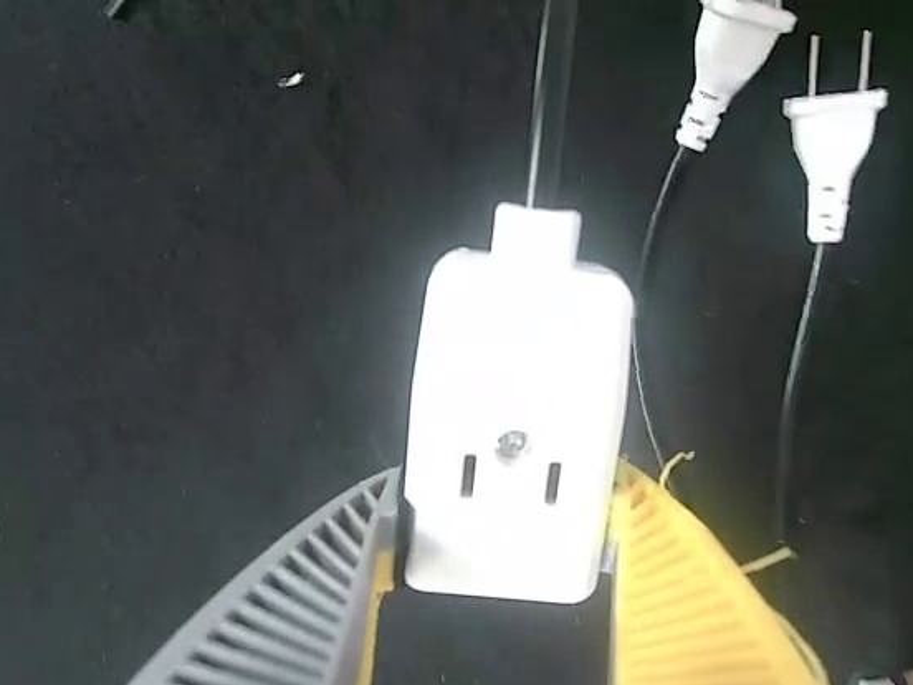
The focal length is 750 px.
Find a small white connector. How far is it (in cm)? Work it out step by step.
Location: (834, 124)
Endpoints: (791, 120), (868, 145)
Size in pixels = √((868 - 791)² + (145 - 120)²) = 81 px
True size ≈ 2.1 cm
Depth = focal length × true size / size in pixels = 750 × 2.1 / 81 = 19.4 cm
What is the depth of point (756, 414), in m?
0.232
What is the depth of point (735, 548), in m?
0.247
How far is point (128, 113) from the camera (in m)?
0.231
